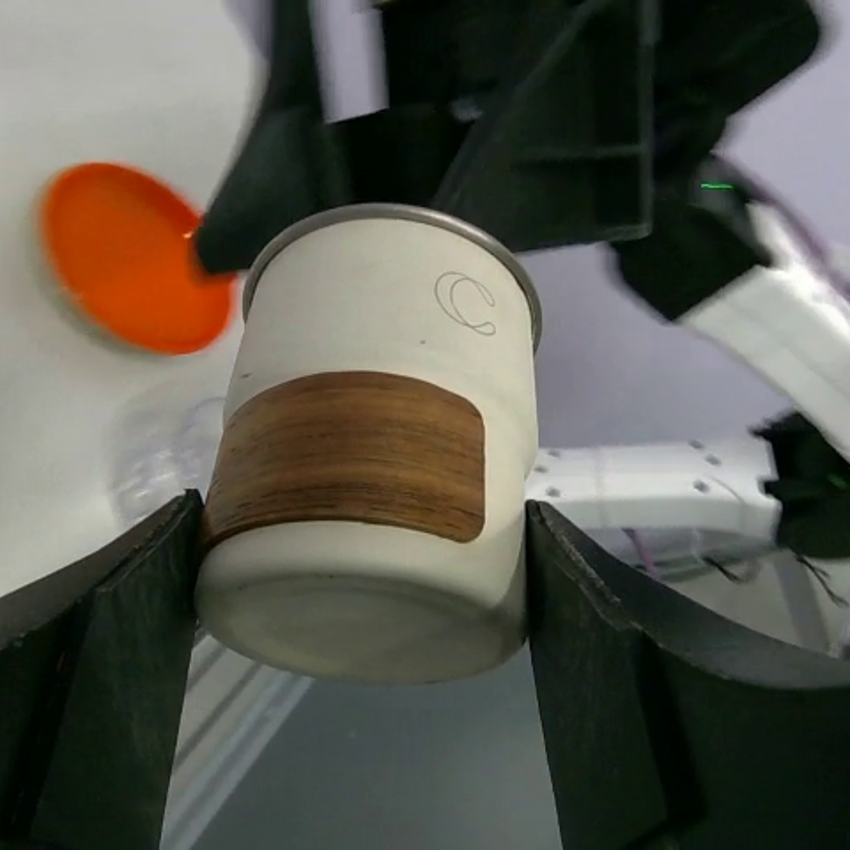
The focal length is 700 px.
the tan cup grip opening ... 0.063 m
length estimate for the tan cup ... 0.097 m
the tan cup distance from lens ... 0.115 m
